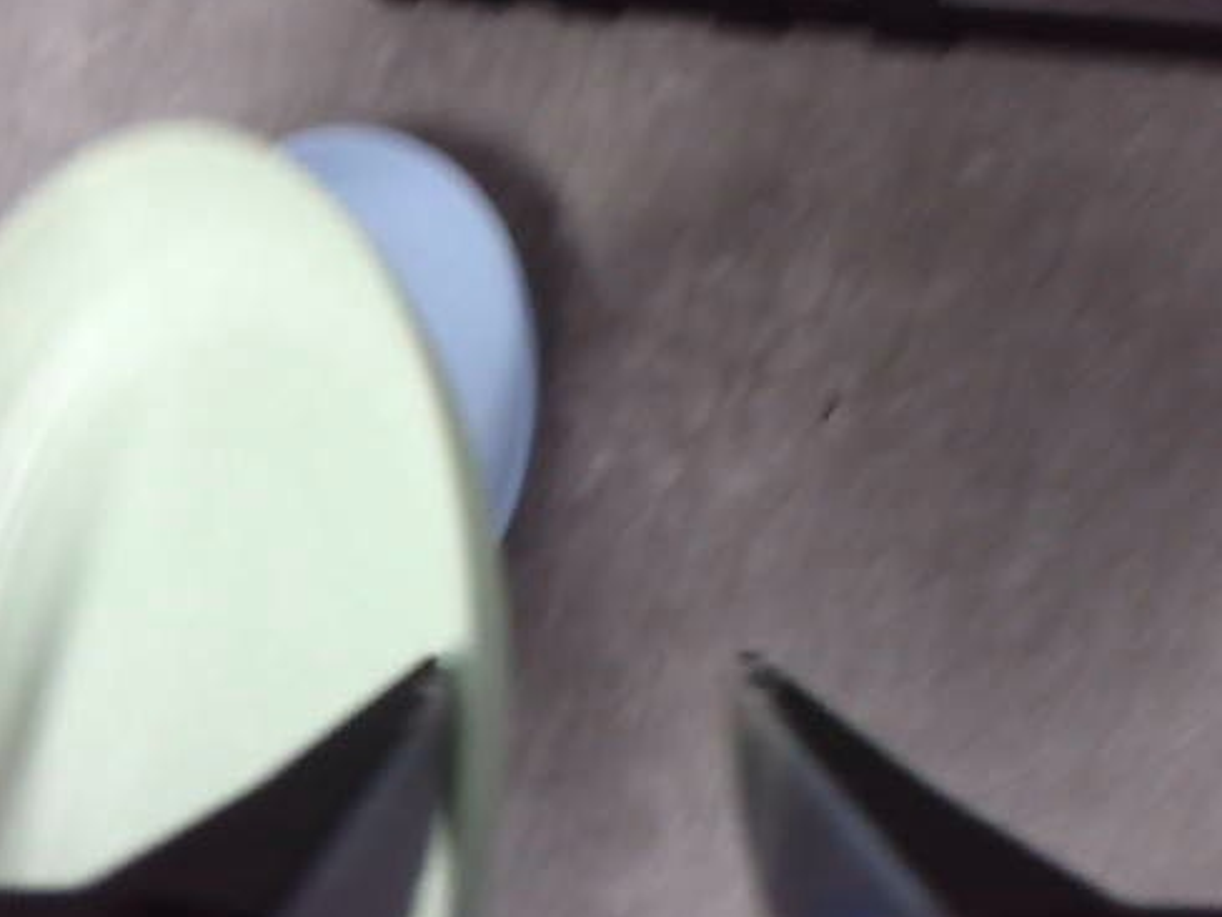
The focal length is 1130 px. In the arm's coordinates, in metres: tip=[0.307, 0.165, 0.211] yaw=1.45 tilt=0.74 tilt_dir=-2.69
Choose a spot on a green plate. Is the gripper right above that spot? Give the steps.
Green plate: pixel (174, 507)
Where the gripper would land: (926, 717)
Error right in the image ≈ -0.087 m
Error up in the image ≈ 0.030 m
Image right, in the arm's axes = (cos(yaw), sin(yaw)) = (cos(1.45), sin(1.45)) = (0.121, 0.993)
Image up, in the arm's axes = (-sin(yaw), cos(yaw)) = (-0.993, 0.121)
Move = error right × image right + error up × image up = -0.087 × (0.121, 0.993) + 0.030 × (-0.993, 0.121) = (-0.040, -0.083) m
Goal = tip + move = (0.307, 0.165) + (-0.040, -0.083) = (0.267, 0.082) m
Length of the move = √((-0.040)² + (-0.083)²) = 0.092 m
Lined up (within 0.02 m)? 0.092 ≥ 0.02, so no
